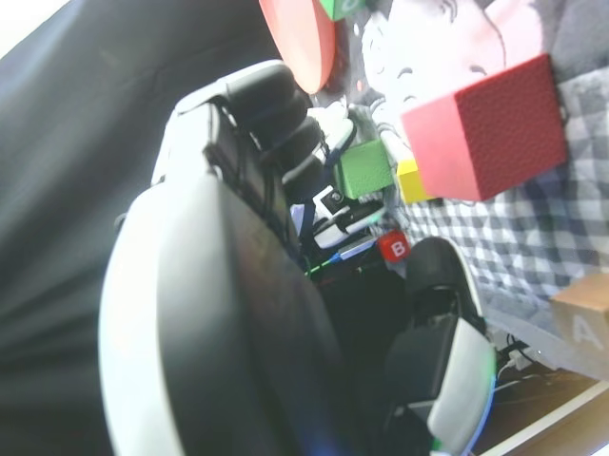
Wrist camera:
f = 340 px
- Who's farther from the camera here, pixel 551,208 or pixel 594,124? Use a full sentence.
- Comparing pixel 551,208 with pixel 594,124, the object at greater depth is pixel 551,208.
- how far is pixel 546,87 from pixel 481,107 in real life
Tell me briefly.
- Pixel 481,107 and pixel 546,87 are 2.9 cm apart.
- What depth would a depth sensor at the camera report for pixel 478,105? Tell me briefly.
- Pixel 478,105 appears at a camera distance of 11.0 cm.
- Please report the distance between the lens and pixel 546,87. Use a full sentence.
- Seen from the camera, pixel 546,87 lies at a depth of 11.4 cm.
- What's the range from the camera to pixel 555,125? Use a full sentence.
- As far as I can tell, pixel 555,125 is 11.9 cm from the camera.
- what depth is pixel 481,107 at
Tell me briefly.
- From the lens, pixel 481,107 is about 11.0 cm away.
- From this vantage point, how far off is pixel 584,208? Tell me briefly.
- Looking through the camera, pixel 584,208 is about 12.8 cm away.
